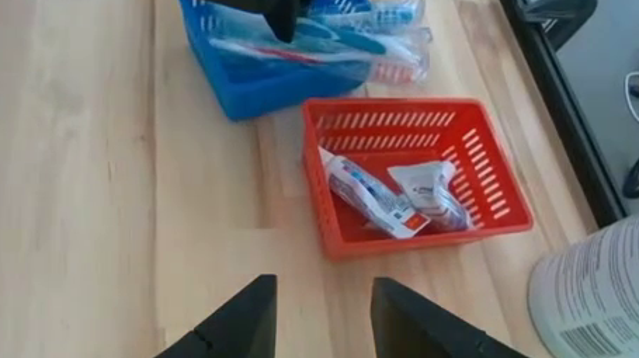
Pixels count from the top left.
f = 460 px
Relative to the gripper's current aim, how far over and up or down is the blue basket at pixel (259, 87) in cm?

3 centimetres to the left / 3 centimetres up

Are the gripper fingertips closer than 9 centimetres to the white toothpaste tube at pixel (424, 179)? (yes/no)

no

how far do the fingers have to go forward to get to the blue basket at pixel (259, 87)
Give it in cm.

24 centimetres

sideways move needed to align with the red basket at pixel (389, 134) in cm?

7 centimetres to the right

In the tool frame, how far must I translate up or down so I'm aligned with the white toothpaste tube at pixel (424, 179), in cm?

3 centimetres down

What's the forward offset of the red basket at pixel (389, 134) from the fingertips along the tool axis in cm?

27 centimetres

